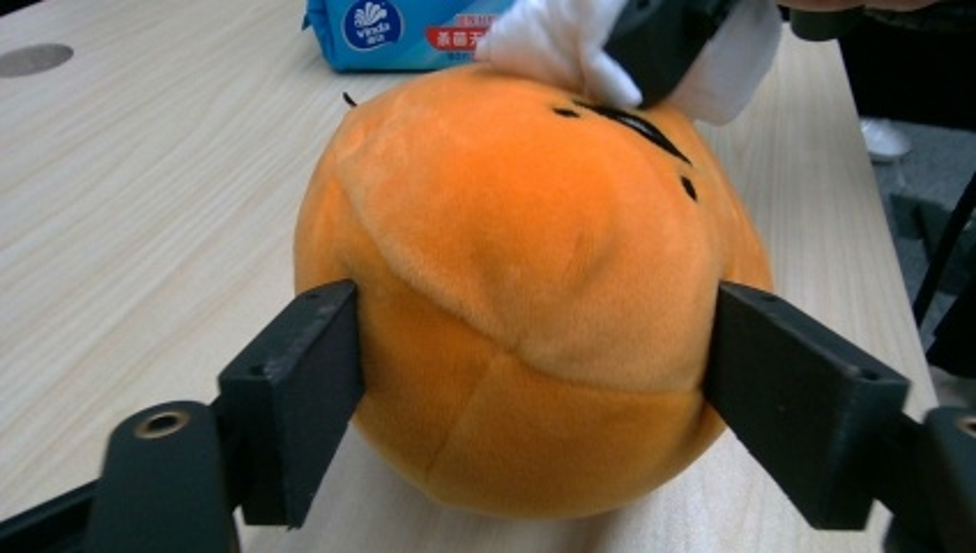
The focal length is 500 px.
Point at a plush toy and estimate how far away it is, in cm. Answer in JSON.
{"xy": [525, 215], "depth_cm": 7.3}
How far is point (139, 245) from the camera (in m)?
0.216
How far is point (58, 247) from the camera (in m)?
0.214
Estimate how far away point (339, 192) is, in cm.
8.9
